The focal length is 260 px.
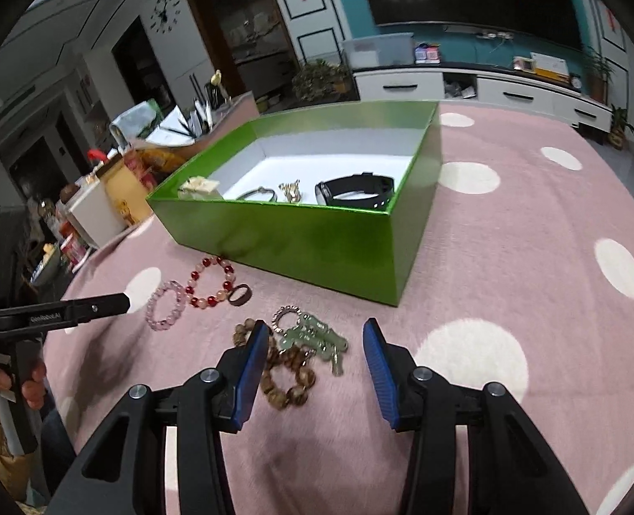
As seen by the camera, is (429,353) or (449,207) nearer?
(429,353)

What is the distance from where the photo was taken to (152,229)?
35.6cm

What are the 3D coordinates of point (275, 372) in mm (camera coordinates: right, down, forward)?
(-26, 71, 147)

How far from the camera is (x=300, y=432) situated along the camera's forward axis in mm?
117

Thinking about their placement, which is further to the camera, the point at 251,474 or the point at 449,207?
the point at 449,207

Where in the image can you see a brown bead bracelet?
[286,384]

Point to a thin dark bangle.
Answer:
(259, 194)

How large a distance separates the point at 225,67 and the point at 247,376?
295.5cm

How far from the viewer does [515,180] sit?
206 millimetres

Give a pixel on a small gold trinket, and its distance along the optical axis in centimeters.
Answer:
(291, 191), 27.0 centimeters

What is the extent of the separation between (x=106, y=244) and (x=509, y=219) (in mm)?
577

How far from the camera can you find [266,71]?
276.8 centimetres

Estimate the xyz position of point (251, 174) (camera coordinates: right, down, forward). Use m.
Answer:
(-0.099, -0.125, 0.364)

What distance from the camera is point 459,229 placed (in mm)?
186

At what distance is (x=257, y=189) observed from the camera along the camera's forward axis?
0.311m

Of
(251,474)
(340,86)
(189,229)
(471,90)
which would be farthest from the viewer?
(340,86)

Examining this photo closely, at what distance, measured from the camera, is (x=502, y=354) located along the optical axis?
11.2 centimetres

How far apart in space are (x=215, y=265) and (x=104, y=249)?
11.93 inches

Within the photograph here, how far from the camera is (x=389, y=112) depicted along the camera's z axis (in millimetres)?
247

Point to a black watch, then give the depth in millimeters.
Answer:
(355, 190), 245 millimeters

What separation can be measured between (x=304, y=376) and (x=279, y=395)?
0.019 m
